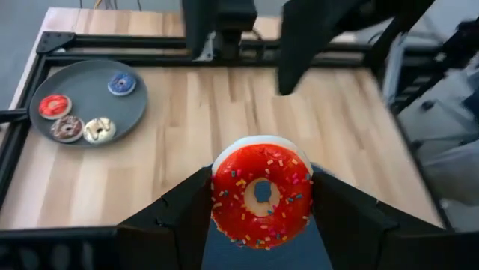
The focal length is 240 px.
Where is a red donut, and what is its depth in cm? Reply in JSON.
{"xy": [261, 192], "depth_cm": 10.3}
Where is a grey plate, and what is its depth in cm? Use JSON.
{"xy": [82, 105], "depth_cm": 45.0}
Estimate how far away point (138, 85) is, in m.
0.483
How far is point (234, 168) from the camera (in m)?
0.097
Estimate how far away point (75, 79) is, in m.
0.473
